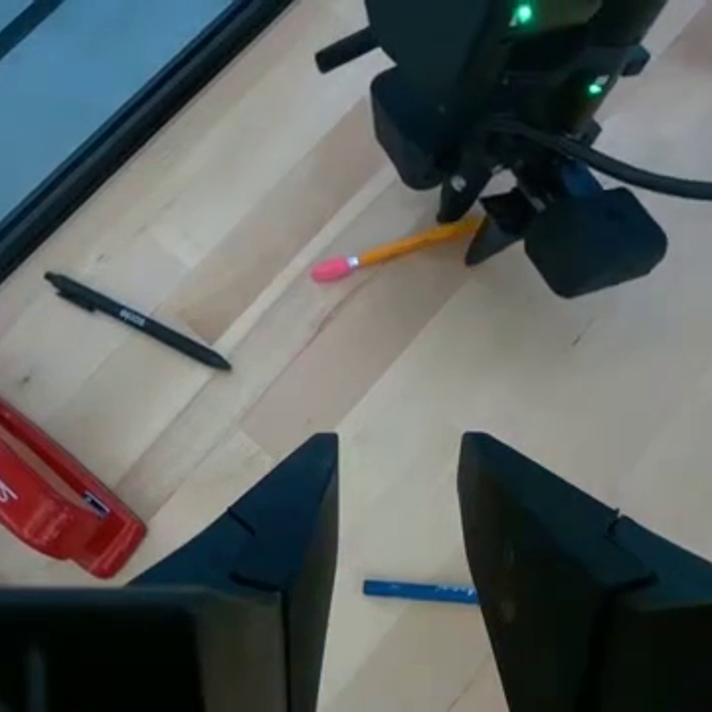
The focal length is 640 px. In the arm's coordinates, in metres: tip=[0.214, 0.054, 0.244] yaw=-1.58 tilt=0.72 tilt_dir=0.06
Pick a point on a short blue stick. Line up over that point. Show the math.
Short blue stick: at (422, 590)
Going straight down, the gripper lands at: (389, 566)
Offset right in the picture ≈ 0.017 m
Offset up in the picture ≈ -0.012 m
Picture right, in the arm's axes = (cos(yaw), sin(yaw)) = (cos(-1.58), sin(-1.58)) = (-0.009, -1.000)
Picture up, in the arm's axes = (-sin(yaw), cos(yaw)) = (1.000, -0.009)
Move = offset right × picture right + offset up × picture up = 0.017 × (-0.009, -1.000) + (-0.012) × (1.000, -0.009) = (-0.012, -0.017) m
Goal = tip + move = (0.214, 0.054) + (-0.012, -0.017) = (0.202, 0.037) m
Distance to move = √((-0.012)² + (-0.017)²) = 0.021 m
Already lined up (within 0.02 m)? 0.021 ≥ 0.02, so no
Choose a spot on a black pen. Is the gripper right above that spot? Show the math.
Black pen: at (139, 315)
Going straight down, the gripper lands at: (389, 566)
Offset right in the picture ≈ -0.156 m
Offset up in the picture ≈ 0.155 m
Picture right, in the arm's axes = (cos(yaw), sin(yaw)) = (cos(-1.58), sin(-1.58)) = (-0.009, -1.000)
Picture up, in the arm's axes = (-sin(yaw), cos(yaw)) = (1.000, -0.009)
Move = offset right × picture right + offset up × picture up = -0.156 × (-0.009, -1.000) + 0.155 × (1.000, -0.009) = (0.156, 0.155) m
Goal = tip + move = (0.214, 0.054) + (0.156, 0.155) = (0.370, 0.209) m
Distance to move = √(0.156² + 0.155²) = 0.220 m
Lined up (within 0.02 m)? 0.220 ≥ 0.02, so no
